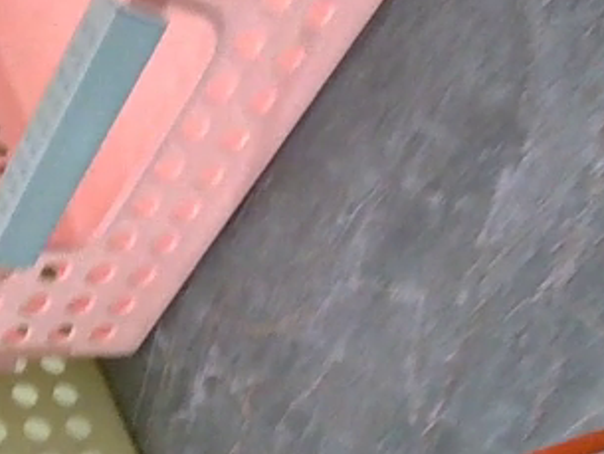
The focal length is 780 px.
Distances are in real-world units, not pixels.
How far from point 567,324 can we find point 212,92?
4.32 inches

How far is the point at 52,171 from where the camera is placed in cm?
19.1

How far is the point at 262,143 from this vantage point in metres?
0.240

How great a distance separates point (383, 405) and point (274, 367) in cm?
4.5

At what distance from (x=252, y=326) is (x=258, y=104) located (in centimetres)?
7.2

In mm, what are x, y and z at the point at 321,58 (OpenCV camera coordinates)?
(6, -48, 226)

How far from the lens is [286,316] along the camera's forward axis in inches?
9.52

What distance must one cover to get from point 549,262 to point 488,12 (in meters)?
0.068

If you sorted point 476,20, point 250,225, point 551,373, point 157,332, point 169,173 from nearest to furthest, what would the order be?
point 551,373, point 476,20, point 169,173, point 250,225, point 157,332

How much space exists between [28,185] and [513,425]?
0.428ft

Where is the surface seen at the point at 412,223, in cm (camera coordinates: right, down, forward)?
(3.0, -0.1, 21.1)

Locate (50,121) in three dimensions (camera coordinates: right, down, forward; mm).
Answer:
(-58, -24, 185)

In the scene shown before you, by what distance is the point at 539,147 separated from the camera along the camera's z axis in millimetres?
187

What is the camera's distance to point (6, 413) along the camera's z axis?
25.9 centimetres

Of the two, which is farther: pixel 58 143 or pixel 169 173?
pixel 169 173

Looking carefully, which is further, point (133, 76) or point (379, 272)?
point (379, 272)

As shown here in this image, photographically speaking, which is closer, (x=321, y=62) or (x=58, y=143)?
(x=58, y=143)

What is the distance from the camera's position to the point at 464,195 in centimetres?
20.0

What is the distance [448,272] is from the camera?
0.201 meters

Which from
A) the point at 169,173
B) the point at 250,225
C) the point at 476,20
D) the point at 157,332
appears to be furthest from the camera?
the point at 157,332

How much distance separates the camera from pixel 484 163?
0.197 metres

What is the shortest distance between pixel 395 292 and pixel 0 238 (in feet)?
0.338

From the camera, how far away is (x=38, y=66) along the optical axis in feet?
1.220
